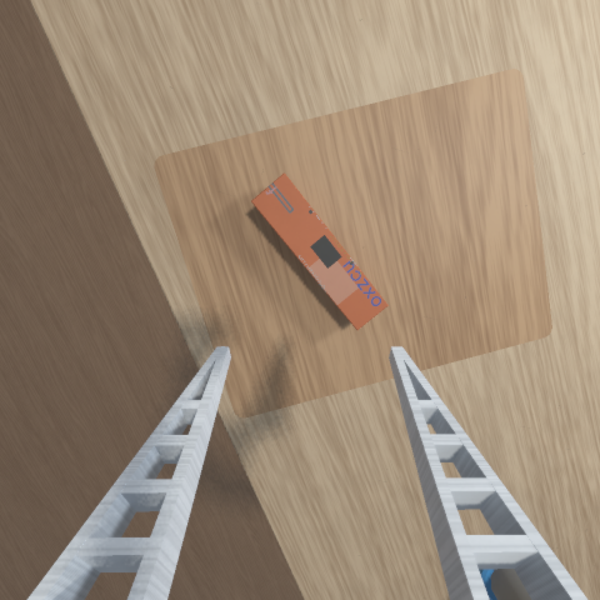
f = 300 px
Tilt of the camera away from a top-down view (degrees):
9
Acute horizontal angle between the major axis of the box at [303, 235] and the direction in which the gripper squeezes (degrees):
50
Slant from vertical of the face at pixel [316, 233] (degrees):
90
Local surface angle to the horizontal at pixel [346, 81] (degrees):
0
